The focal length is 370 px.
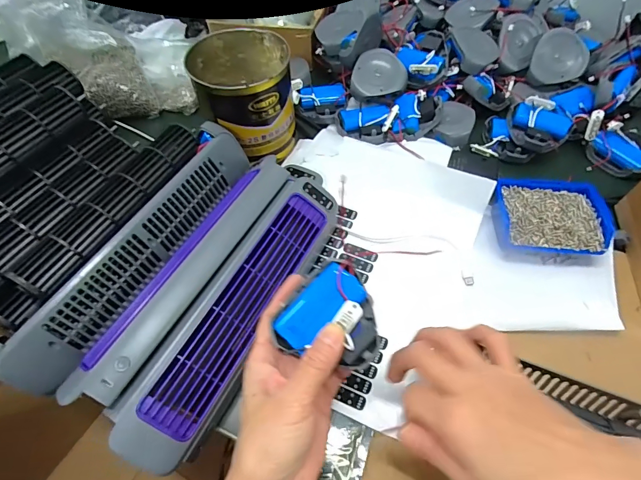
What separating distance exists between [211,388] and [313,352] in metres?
0.12

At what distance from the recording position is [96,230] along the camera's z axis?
0.35 metres

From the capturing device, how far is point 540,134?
18.10 inches

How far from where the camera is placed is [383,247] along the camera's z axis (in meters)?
0.42

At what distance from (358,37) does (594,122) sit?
32.9 centimetres

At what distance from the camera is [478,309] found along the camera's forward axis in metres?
0.38

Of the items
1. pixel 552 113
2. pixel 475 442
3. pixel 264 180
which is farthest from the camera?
pixel 552 113

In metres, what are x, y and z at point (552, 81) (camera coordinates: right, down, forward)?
(0.328, -0.224, 0.522)

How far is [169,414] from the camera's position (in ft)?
0.95

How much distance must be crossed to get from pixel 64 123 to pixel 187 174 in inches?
5.71

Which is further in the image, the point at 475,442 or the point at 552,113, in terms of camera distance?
the point at 552,113

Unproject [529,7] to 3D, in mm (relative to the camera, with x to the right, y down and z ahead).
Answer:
(301, -335, 530)

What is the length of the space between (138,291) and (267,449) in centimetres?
21.5

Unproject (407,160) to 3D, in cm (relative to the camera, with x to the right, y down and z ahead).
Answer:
(10.6, -9.6, 44.6)

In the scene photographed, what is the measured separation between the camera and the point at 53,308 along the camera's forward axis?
0.984ft

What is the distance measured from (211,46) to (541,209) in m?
0.43

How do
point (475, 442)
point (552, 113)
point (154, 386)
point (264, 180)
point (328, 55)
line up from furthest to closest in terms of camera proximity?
point (328, 55) → point (552, 113) → point (264, 180) → point (154, 386) → point (475, 442)

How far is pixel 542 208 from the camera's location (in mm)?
407

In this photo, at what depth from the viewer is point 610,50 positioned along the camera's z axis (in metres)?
0.52

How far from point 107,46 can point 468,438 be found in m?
0.60

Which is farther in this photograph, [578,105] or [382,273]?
[578,105]

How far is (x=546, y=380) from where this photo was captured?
0.981 feet

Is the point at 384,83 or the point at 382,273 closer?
the point at 382,273
